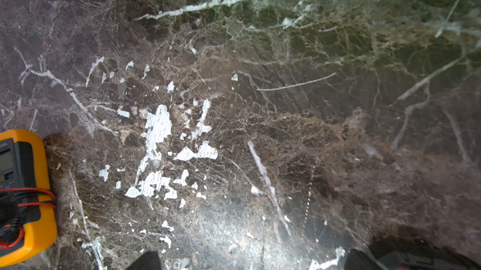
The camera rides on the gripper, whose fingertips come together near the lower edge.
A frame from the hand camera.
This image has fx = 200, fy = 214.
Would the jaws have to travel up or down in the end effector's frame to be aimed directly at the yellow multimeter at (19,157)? Shift down.
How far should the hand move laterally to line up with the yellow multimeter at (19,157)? Something like 27.0 cm to the left.
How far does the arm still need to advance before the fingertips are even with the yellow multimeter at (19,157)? Looks like 13.6 cm.
